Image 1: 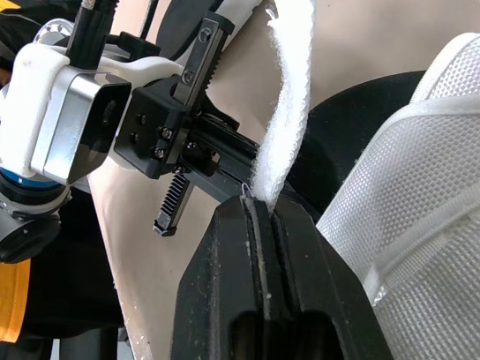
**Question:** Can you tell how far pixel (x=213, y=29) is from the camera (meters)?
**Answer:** Somewhere near 0.148 m.

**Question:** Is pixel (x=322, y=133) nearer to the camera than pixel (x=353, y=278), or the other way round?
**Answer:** The closer one is pixel (x=353, y=278).

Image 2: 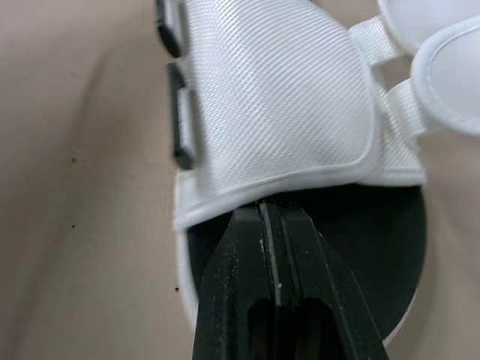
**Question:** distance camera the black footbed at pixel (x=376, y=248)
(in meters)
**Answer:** 0.098 m from the camera.

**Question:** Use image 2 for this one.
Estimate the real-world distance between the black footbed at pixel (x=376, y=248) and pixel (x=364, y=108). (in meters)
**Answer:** Roughly 0.047 m in a straight line.

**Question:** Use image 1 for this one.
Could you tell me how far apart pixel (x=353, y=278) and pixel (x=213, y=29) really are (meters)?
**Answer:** Roughly 0.122 m.

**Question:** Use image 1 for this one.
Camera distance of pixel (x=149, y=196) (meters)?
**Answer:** Depth: 0.299 m.

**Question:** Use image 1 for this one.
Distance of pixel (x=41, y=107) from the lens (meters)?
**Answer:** Roughly 0.109 m from the viewpoint.

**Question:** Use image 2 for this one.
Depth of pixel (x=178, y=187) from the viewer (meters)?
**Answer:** Looks like 0.091 m.

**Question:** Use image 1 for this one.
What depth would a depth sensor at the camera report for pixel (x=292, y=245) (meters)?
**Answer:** I'd say 0.067 m.

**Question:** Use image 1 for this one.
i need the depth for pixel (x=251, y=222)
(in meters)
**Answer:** 0.074 m.

